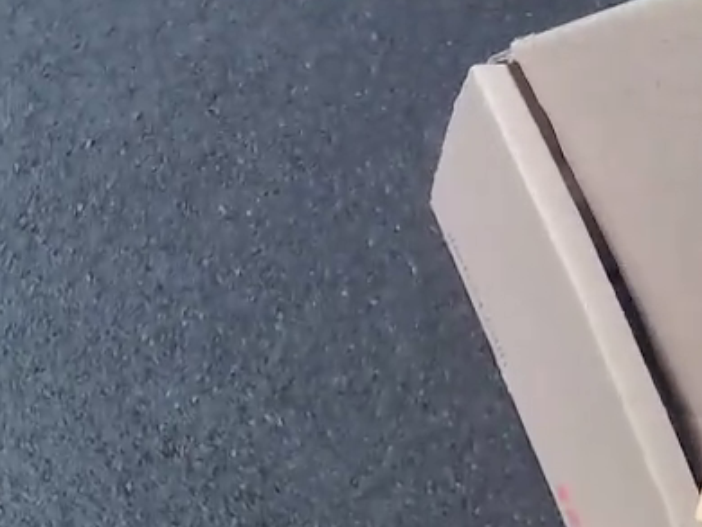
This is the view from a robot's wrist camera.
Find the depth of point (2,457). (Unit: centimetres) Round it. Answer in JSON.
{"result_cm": 23}

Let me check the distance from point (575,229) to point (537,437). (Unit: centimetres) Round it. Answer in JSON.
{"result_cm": 8}

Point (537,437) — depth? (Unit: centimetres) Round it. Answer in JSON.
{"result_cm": 22}

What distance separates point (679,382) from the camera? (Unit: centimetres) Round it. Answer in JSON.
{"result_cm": 14}

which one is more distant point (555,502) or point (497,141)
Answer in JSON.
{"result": "point (555,502)"}

